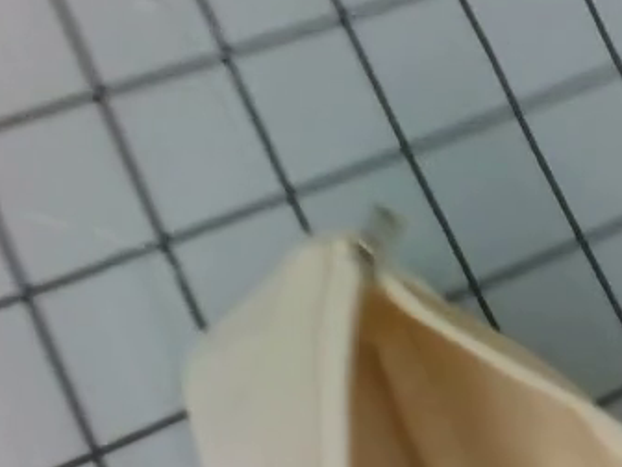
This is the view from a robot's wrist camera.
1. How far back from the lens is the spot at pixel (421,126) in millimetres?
349 millimetres.
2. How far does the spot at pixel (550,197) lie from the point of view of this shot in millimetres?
353 millimetres.
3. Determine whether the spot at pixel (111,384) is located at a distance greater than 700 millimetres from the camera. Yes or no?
No.
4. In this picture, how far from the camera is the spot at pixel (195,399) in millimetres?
313 millimetres.
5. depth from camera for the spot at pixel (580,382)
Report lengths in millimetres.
340 millimetres.
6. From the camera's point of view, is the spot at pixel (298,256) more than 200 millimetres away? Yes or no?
Yes.
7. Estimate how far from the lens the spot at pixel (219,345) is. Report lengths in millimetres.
311 millimetres.
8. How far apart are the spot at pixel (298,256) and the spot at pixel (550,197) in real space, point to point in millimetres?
97 millimetres.
